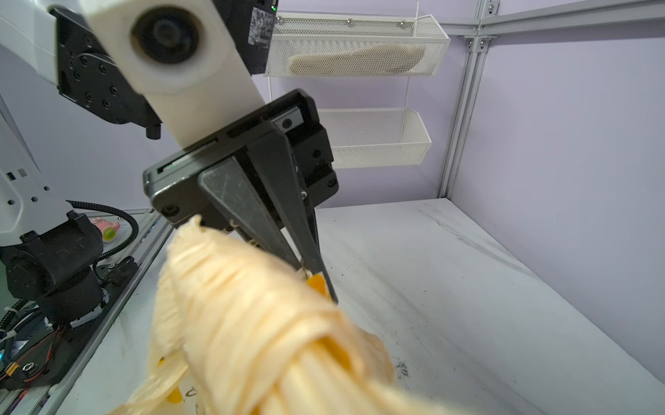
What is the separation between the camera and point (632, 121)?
342 millimetres

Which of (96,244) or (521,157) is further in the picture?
(521,157)

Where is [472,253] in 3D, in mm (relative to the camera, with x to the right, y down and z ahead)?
(284, 86, 523)

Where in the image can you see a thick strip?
[273,336]

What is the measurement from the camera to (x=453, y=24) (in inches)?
21.86

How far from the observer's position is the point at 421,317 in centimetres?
39.3

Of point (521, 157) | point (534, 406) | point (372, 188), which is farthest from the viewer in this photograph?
point (372, 188)

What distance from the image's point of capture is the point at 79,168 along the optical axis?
23.63 inches

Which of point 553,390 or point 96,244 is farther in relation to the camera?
point 96,244

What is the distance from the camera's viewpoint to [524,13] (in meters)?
0.455

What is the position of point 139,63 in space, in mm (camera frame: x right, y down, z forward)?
(-66, -46, 86)

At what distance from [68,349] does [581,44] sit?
84.4 centimetres

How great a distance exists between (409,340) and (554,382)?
171mm

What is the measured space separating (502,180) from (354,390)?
2.042 ft

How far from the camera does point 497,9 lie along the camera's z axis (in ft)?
1.774

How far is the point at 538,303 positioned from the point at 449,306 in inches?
5.83

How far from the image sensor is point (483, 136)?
1.993 ft

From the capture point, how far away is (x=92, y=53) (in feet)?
0.589
